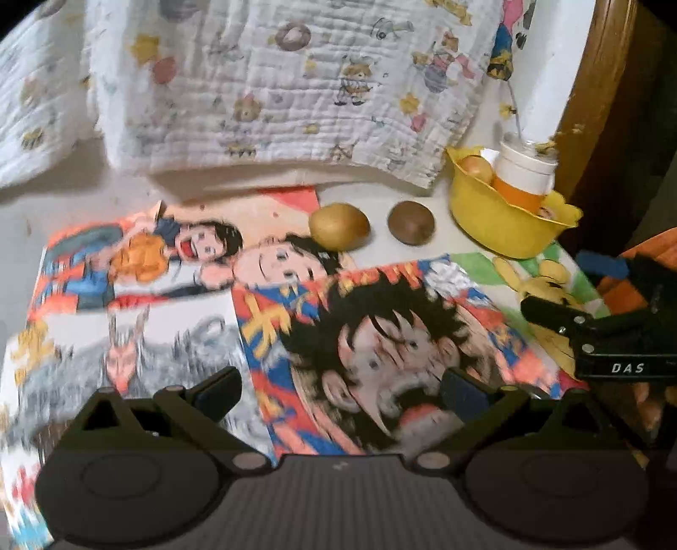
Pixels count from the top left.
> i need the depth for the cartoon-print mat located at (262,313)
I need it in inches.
That's 10.8 in.
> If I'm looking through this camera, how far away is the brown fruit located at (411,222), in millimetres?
The camera is 366 mm from the brown fruit located at (411,222).
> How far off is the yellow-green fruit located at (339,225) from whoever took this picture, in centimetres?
32.2 cm or so.
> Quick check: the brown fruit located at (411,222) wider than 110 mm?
No
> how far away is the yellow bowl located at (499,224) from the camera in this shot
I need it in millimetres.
Maybe 360 mm.
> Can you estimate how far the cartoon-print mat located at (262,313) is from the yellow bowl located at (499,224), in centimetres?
They're about 30.7 cm apart.
